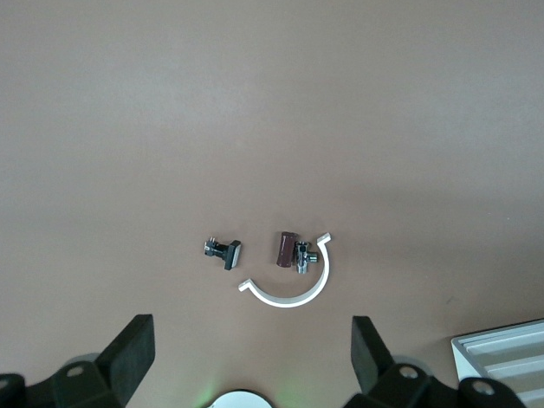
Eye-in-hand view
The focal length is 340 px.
Please report the distance between the lens and the spot at [444, 139]. Answer in centimeters.

57.9 cm

Estimate depth: the spot at [9, 83]. Answer in centimeters.

59.8 cm

In this image, which is closer: the spot at [155, 268] or the spot at [52, 397]?

the spot at [52, 397]

Let me know the depth of the spot at [79, 80]. Answer in centimeters.

59.1 cm

